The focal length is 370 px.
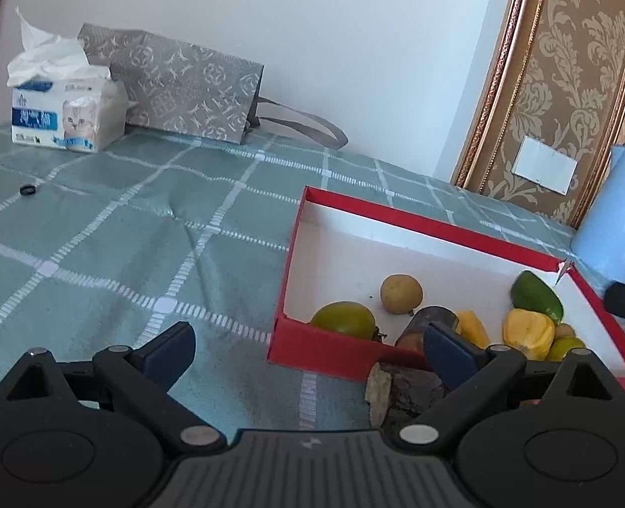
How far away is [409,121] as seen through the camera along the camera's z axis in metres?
0.765

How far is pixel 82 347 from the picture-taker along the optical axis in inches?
6.32

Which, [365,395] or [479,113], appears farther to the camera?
[479,113]

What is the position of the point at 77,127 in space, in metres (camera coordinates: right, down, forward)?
(-0.261, -0.138, 0.337)

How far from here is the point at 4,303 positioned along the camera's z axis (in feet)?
0.524

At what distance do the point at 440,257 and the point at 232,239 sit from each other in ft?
0.656

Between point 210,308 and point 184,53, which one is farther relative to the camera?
point 184,53

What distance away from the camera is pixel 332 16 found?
2.161ft

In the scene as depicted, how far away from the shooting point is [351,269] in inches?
11.68

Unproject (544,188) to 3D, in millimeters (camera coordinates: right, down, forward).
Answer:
(539, -145, 736)

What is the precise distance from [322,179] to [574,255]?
0.459m

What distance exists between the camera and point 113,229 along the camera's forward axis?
0.255 meters

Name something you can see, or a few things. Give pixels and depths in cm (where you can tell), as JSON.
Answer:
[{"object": "small black ring", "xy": [28, 191]}, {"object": "long green fruit", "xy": [536, 295], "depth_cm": 28.3}, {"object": "white floor", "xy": [447, 280], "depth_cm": 32.2}, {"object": "brown round fruit", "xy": [402, 293], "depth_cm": 24.8}, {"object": "dark bark-like chunk", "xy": [402, 390], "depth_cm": 16.1}, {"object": "green-yellow fruit", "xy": [344, 318], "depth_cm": 19.2}]

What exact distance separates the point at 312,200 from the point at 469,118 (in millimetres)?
530

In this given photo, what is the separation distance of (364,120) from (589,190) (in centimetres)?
59.4

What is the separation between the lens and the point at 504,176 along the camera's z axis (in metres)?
0.726

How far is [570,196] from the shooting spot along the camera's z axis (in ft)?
2.438

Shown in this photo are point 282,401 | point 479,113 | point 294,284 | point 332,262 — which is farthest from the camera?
point 479,113
